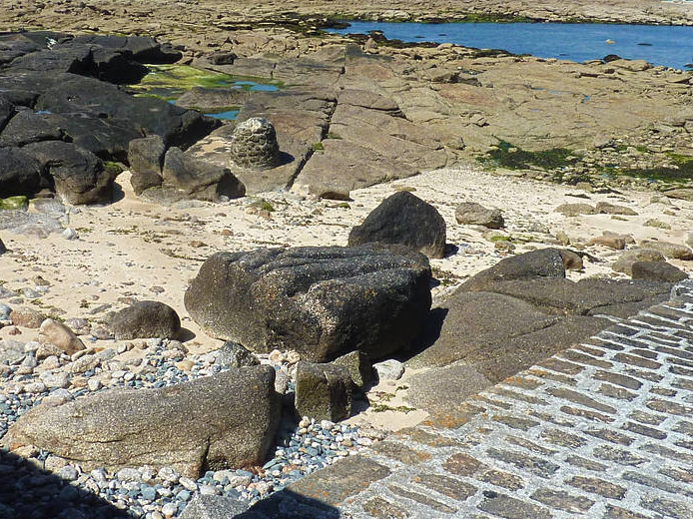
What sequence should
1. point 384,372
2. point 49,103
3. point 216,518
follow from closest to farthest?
point 216,518 < point 384,372 < point 49,103

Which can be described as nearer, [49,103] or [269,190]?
[269,190]

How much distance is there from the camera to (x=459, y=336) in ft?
22.9

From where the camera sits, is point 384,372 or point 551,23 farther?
point 551,23

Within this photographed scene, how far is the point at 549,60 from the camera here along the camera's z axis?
29.5 metres

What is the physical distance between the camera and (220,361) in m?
6.47

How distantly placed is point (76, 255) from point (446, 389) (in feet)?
16.2

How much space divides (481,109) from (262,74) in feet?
23.0

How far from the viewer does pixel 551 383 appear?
16.3ft

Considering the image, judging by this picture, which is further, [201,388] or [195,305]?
[195,305]

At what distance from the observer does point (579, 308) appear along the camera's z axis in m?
6.82

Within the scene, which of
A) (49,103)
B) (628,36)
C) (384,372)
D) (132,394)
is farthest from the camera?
(628,36)

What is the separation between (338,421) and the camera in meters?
5.96

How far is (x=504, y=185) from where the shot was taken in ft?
47.3

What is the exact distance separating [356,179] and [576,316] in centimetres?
763

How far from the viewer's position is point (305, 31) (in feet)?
123

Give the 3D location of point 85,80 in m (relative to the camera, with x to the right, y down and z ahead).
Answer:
(-5.61, -3.86, 17.03)

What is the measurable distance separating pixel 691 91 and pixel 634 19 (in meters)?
41.5

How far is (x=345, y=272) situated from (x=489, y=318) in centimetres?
132

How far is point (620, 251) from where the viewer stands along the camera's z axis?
10665 mm

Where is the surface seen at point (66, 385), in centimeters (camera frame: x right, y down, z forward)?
(-207, 92, 602)

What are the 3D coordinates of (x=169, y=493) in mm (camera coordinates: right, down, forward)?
(-1055, 1386, 4905)

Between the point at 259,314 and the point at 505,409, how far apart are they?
9.22ft
